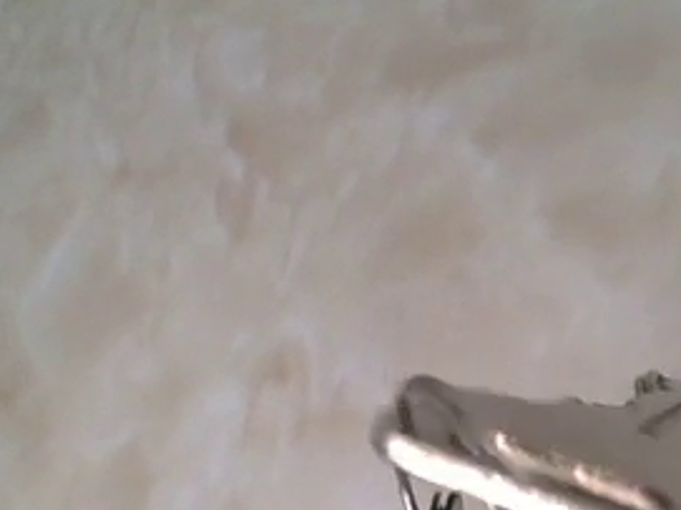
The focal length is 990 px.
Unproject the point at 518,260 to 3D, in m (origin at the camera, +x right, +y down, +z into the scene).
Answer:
(0.042, 0.001, 0.231)

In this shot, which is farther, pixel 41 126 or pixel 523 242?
pixel 41 126

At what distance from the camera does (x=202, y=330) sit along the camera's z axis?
0.28m

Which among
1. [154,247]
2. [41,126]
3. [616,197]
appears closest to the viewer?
[616,197]

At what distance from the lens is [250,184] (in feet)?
1.00

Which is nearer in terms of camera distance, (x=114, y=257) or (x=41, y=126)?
(x=114, y=257)

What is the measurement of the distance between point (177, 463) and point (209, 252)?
0.223 feet

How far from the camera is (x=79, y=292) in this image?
1.082ft

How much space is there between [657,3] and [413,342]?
4.07 inches

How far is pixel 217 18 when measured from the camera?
36.6 centimetres

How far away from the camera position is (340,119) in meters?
0.30

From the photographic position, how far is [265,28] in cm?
34.5

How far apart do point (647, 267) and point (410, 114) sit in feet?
0.31

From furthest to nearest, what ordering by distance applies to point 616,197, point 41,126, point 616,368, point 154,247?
point 41,126 → point 154,247 → point 616,197 → point 616,368

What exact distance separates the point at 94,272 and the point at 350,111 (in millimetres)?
101

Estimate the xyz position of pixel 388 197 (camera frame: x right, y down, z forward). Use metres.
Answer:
(0.013, -0.015, 0.268)

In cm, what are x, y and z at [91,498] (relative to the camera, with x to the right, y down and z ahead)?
(-6.9, 6.8, 27.4)

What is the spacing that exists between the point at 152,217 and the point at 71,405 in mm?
66

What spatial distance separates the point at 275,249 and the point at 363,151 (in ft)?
0.12

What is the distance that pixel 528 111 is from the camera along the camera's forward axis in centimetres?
25.4

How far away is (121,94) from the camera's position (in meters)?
0.38

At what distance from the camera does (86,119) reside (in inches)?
15.12

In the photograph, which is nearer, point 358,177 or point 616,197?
point 616,197
